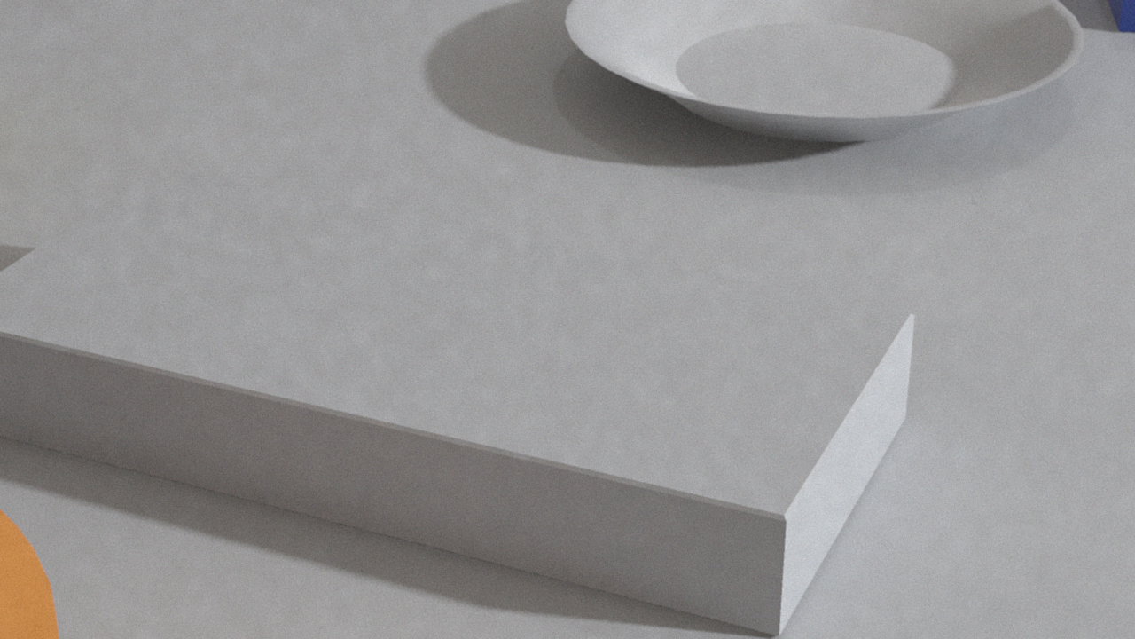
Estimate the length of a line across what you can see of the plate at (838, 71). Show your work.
Actual size ≈ 14.1 cm
Endpoints: (612, 71), (1065, 71)
Size in the image = 1065 − 612 = 453 px
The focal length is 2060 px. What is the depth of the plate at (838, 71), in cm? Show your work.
Distance from the camera = focal length × actual size / size in the image = 2060 × 14.1 / 453 = 64.1 cm
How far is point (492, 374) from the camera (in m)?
0.452
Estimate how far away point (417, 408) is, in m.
0.439
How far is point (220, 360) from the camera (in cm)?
45.7
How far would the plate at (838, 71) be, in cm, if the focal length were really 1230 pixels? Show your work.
Distance from the camera = focal length × actual size / size in the image = 1230 × 14.1 / 453 = 38.3 cm
